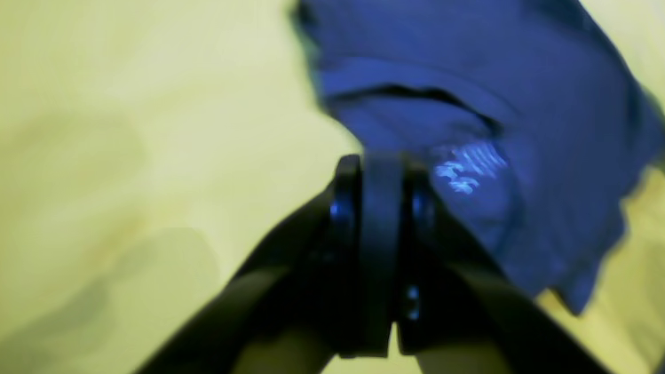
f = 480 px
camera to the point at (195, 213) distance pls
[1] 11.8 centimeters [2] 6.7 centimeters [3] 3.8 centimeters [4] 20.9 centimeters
[4]
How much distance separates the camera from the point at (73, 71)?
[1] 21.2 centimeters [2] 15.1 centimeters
[1]
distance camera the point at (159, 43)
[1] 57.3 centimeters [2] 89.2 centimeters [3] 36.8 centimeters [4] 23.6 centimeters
[4]
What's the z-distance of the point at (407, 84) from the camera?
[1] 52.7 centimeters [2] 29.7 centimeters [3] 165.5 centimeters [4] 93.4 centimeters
[2]
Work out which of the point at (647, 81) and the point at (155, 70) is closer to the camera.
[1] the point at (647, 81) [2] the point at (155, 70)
[2]
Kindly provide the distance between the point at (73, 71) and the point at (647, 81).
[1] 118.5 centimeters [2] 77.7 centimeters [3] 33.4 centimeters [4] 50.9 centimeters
[4]
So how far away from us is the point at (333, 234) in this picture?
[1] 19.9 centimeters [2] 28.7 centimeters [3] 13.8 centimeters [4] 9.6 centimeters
[4]
